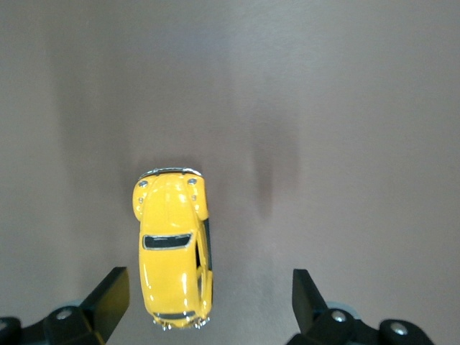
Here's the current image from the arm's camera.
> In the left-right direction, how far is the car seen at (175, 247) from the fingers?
left 2.1 centimetres
